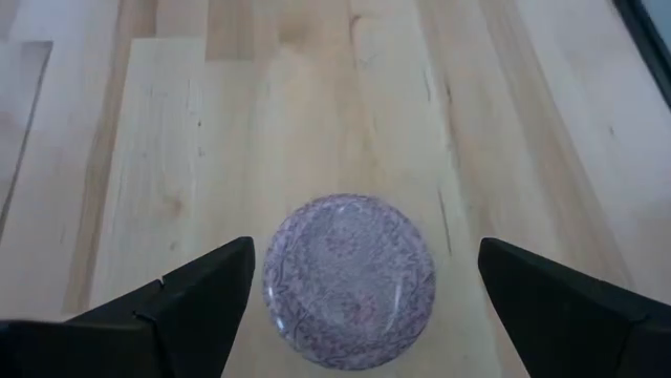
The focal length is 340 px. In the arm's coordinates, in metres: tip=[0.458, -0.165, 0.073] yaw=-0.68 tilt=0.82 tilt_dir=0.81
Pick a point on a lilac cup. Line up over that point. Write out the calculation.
Lilac cup: pixel (349, 278)
Going straight down, the gripper lands at: (365, 260)
Offset right in the image ≈ -0.006 m
Offset up in the image ≈ -0.006 m
Image right, in the arm's axes = (cos(yaw), sin(yaw)) = (cos(-0.68), sin(-0.68)) = (0.778, -0.629)
Image up, in the arm's axes = (-sin(yaw), cos(yaw)) = (0.629, 0.778)
Move = offset right × image right + offset up × image up = -0.006 × (0.778, -0.629) + (-0.006) × (0.629, 0.778) = (-0.008, -0.001) m
Goal = tip + move = (0.458, -0.165) + (-0.008, -0.001) = (0.450, -0.166) m
Distance to move = √((-0.008)² + (-0.001)²) = 0.008 m
Lined up before moving (within 0.02 m)? 0.008 < 0.02, so yes
